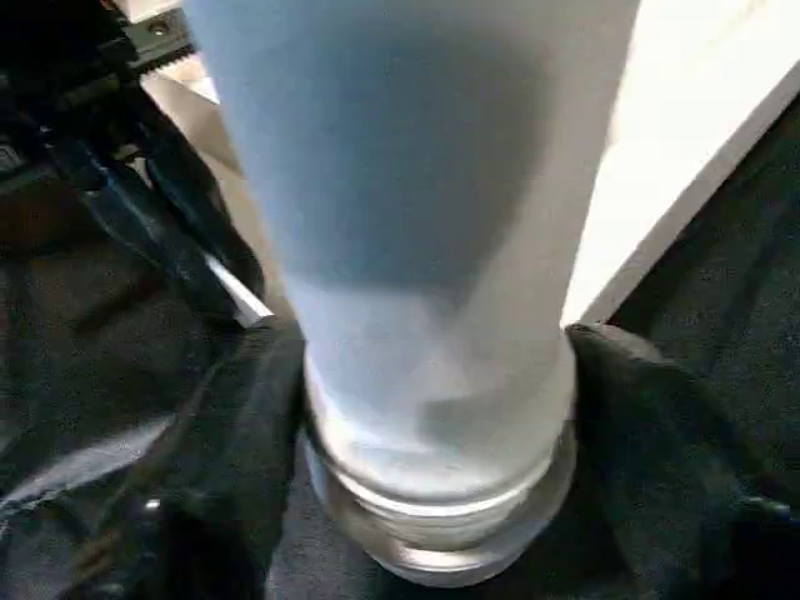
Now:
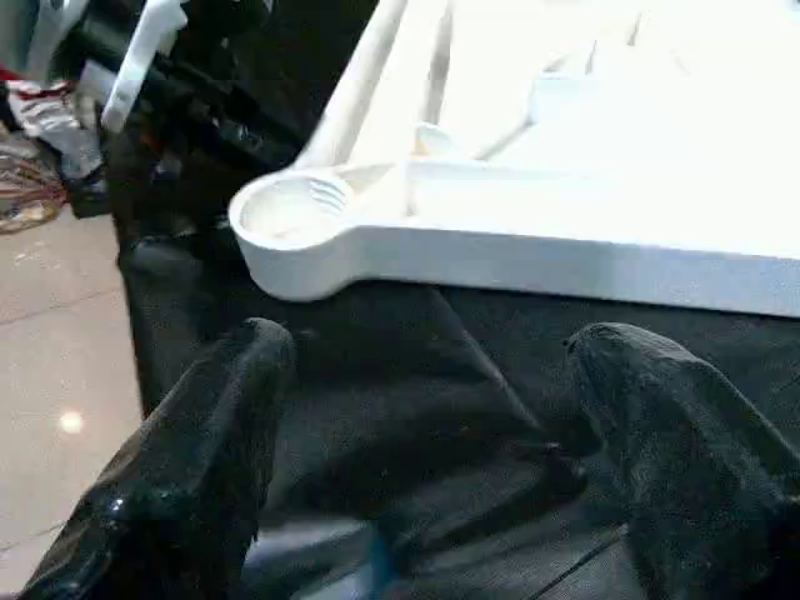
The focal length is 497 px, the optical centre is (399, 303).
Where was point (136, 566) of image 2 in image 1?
on the gripper
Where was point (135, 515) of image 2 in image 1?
on the gripper
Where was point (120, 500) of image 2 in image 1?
on the gripper
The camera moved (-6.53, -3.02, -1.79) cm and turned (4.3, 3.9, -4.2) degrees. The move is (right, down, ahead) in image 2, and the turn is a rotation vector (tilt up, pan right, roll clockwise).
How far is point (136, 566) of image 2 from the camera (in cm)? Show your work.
Same point in image 1: it moves with the camera, so can't triangulate
Depth by eye ≈ 5.4 cm
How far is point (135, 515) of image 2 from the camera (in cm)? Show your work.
Same point in image 1: it moves with the camera, so can't triangulate
Depth by eye ≈ 5.5 cm
